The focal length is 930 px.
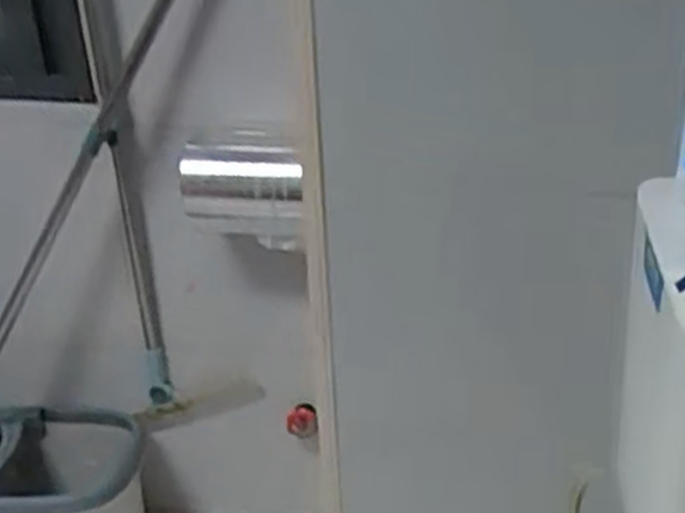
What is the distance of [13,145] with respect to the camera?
1546 mm

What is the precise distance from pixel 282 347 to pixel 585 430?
0.568 meters

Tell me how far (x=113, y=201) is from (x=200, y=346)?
31.1cm

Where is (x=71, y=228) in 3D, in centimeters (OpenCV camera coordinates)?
(-43.0, -4.1, 160.3)

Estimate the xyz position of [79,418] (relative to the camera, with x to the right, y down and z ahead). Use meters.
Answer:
(-0.484, 0.308, 1.827)

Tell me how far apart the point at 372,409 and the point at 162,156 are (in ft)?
2.172

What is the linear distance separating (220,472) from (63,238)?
0.570 meters

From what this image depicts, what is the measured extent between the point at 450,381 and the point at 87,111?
76.9 centimetres

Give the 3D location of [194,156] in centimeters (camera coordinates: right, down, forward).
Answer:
(-21.7, -14.8, 148.6)

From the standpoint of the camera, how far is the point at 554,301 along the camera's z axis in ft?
4.951

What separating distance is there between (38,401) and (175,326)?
327 mm

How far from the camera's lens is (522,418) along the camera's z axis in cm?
166.4

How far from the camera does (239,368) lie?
5.739 feet

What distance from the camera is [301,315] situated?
1.657 m

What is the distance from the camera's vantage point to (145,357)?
172.7 cm

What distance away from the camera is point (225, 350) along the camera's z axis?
5.638 ft

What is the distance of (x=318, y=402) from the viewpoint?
1.806 meters

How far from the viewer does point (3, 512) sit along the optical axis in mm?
1608
